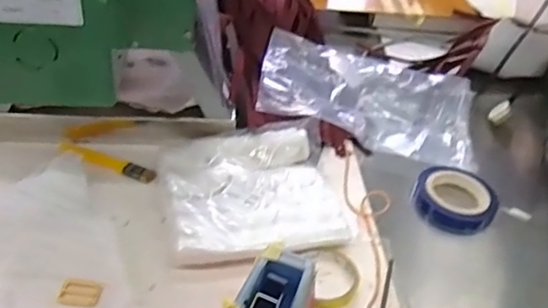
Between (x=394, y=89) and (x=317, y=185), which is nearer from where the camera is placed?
(x=317, y=185)

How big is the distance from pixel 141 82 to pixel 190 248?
427 millimetres

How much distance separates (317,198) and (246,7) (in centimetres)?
49.0

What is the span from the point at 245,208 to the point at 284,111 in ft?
0.63

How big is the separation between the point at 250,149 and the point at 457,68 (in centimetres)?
47.3

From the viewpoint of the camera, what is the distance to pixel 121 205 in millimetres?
795

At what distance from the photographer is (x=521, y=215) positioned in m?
0.85

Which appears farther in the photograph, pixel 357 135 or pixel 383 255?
pixel 357 135

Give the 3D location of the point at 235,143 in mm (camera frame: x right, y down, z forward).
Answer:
(-58, -16, 889)

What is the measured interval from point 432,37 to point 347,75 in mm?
297

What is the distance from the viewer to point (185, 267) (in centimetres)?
71.0

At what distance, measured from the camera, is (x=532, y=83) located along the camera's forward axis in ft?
3.77

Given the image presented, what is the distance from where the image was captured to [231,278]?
704mm

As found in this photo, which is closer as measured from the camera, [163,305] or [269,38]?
[163,305]

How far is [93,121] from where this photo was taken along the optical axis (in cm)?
88.0

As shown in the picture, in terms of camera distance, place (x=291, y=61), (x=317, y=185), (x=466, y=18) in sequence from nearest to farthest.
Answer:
(x=317, y=185), (x=291, y=61), (x=466, y=18)

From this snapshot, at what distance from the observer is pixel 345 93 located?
1049 mm

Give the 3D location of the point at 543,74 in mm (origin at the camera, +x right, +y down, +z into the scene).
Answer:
(531, -157, 1156)

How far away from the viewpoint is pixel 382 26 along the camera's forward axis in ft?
4.21

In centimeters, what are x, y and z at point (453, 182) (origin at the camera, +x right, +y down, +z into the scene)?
(27.2, 4.3, 88.6)

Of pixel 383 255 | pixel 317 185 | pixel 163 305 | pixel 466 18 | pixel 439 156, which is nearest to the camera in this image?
pixel 163 305

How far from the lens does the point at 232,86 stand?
3.045 feet

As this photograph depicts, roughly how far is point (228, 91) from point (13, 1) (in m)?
0.36
